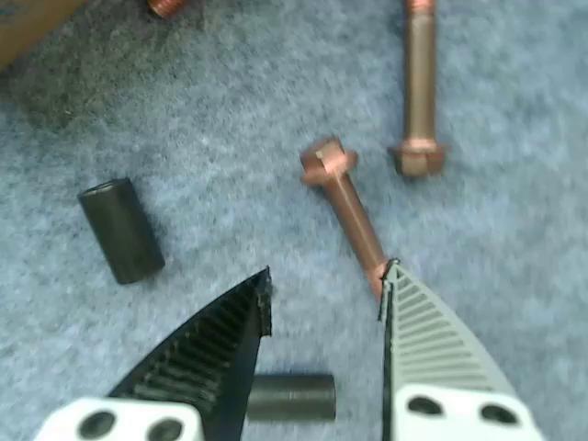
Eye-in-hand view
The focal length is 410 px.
Verify: the sleeve at (292,397) has smaller depth from the camera than point (439,150). Return JSON.
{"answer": false}
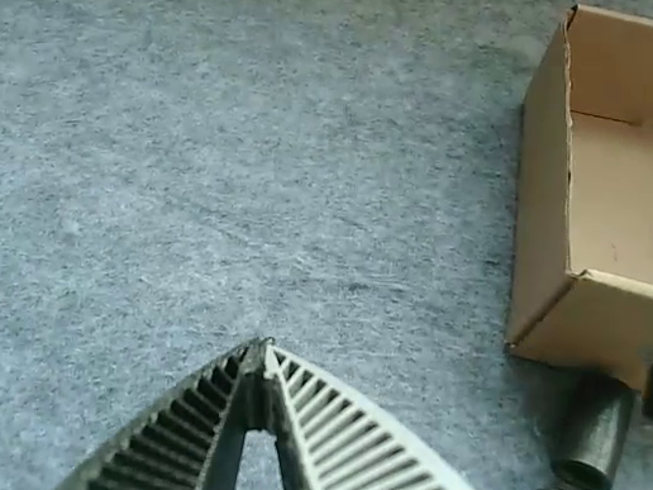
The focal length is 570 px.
Verify: point (281,309) has smaller depth from the camera than the sleeves at (594,432). Return JSON.
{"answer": false}
